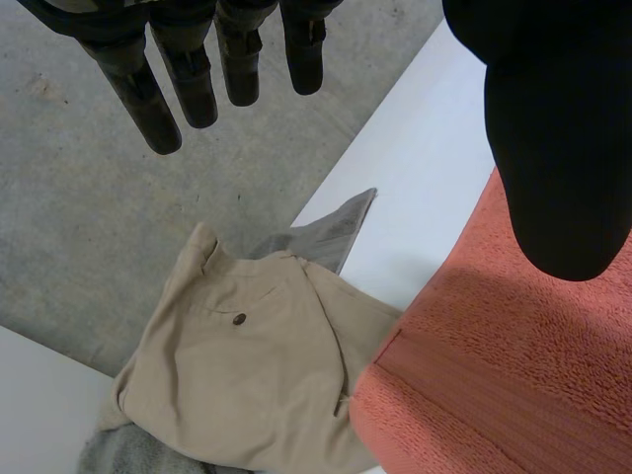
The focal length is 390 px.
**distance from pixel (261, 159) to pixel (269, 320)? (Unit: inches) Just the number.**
13.1

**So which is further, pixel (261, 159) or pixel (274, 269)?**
pixel (261, 159)

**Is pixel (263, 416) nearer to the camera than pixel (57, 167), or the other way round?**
pixel (263, 416)

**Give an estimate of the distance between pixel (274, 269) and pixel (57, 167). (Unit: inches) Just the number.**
14.3

